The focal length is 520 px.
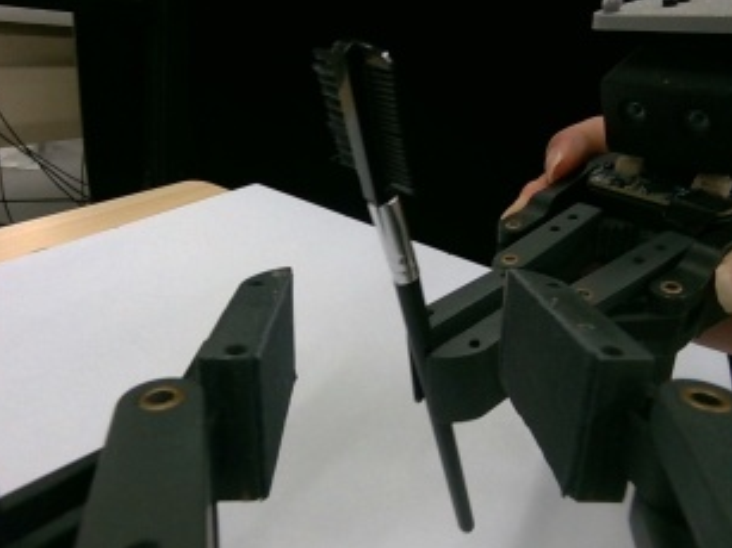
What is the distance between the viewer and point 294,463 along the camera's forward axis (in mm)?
265

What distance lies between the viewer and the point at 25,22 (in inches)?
52.58

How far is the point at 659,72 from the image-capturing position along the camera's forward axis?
6.30 inches

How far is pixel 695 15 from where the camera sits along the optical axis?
0.483 ft

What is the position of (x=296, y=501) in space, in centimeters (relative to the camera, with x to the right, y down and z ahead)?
(-3.3, 10.9, 24.6)

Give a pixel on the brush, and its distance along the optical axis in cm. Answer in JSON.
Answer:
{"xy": [394, 244], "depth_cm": 10.9}

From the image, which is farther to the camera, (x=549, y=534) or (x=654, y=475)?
(x=549, y=534)

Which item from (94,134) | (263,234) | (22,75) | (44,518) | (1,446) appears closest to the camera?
(44,518)

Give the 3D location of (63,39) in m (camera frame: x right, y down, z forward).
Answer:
(-0.852, -0.661, 1.430)

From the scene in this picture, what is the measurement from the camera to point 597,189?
0.180 metres

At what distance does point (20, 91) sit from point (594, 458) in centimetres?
172.7

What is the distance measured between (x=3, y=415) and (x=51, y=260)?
0.533 ft

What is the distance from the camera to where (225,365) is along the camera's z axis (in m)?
0.072

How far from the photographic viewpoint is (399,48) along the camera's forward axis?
3.441 feet

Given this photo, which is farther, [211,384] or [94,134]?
[94,134]

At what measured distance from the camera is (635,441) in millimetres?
71

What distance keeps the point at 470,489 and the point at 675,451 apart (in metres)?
0.231

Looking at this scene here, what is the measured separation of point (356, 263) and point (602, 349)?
404 millimetres
